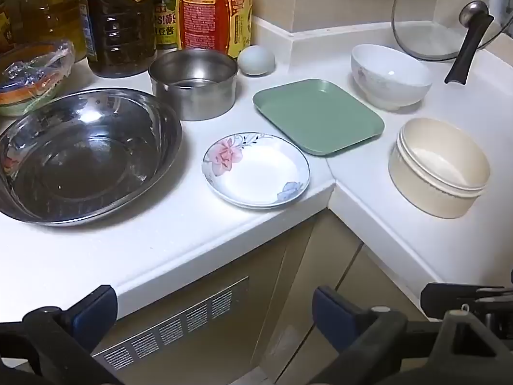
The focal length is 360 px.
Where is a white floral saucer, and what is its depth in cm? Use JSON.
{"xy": [255, 170], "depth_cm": 36.6}
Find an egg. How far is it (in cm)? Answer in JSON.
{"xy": [255, 61], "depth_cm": 48.9}
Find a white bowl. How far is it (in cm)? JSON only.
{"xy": [394, 81], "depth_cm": 39.7}
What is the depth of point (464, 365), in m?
0.055
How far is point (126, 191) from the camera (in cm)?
33.6
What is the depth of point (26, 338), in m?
0.079
